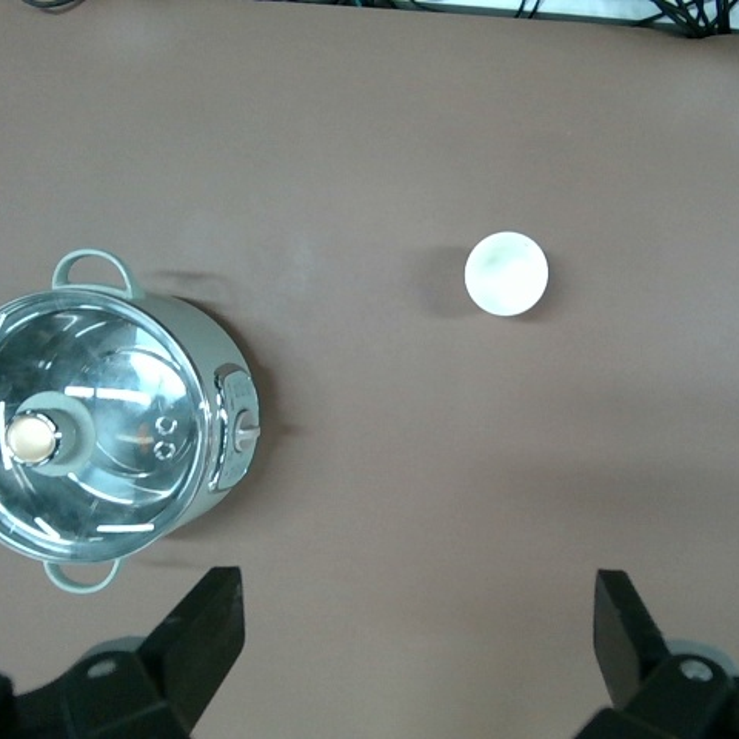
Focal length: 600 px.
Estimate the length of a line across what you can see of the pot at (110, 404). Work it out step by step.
Actual size: about 23.6 cm
Edge pixels: (5, 305), (177, 526)
Size in the image = sqrt((177 - 5)^2 + (526 - 305)^2) = 280 px
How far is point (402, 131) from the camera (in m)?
0.630
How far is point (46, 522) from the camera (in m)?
0.566
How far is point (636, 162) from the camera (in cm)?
63.1
